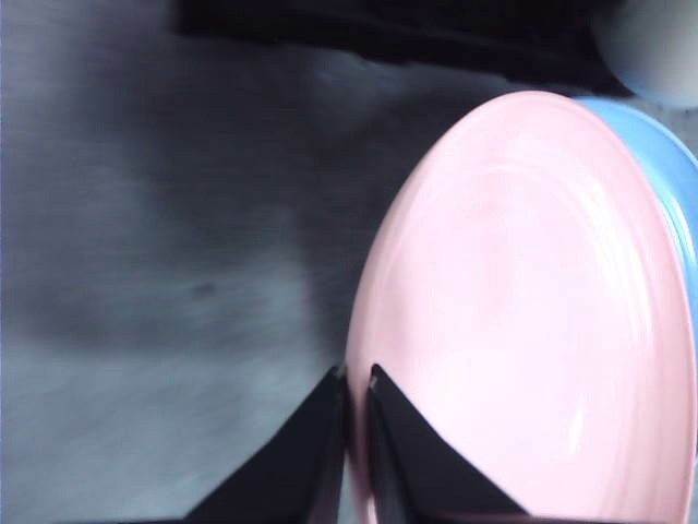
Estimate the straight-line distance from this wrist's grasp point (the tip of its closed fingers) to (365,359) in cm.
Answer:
1.5

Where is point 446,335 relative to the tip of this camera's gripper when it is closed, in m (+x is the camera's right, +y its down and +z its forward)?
(0.027, -0.007, 0.033)

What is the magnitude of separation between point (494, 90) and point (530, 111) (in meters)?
0.085

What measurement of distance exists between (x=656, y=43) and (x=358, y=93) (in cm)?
11.8

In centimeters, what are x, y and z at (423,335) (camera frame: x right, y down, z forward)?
(2.0, 2.2, 15.0)

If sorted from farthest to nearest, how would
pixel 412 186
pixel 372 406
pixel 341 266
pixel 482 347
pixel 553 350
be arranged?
pixel 341 266 → pixel 553 350 → pixel 482 347 → pixel 412 186 → pixel 372 406

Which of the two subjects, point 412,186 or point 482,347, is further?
point 482,347

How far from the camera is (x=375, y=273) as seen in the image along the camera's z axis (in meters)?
0.117

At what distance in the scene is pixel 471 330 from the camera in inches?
6.46

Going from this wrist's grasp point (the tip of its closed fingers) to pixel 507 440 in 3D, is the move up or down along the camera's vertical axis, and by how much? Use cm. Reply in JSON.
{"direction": "down", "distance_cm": 3.2}

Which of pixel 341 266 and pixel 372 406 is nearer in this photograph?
pixel 372 406

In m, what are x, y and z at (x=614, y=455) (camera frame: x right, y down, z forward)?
(0.109, 0.082, 0.211)

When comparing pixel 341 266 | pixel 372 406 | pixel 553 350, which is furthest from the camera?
pixel 341 266

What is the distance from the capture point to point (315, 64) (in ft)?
0.718

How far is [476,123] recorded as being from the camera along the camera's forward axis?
163 millimetres

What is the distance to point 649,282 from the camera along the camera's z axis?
22.5 centimetres

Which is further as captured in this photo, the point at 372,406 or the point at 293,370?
the point at 293,370

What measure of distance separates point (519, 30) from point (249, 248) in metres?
0.171

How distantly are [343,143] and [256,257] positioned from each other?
6.4 centimetres

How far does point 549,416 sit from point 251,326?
0.122 metres

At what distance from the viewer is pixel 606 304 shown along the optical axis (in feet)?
0.715

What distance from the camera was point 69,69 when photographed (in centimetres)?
18.2

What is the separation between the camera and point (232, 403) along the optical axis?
0.649 ft

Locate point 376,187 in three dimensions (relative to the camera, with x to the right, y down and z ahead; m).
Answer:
(0.009, -0.035, 0.226)

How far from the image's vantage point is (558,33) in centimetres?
22.2

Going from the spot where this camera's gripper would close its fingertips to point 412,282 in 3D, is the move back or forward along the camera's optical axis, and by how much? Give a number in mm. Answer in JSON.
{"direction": "forward", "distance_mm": 25}

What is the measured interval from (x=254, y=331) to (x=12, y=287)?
85 millimetres
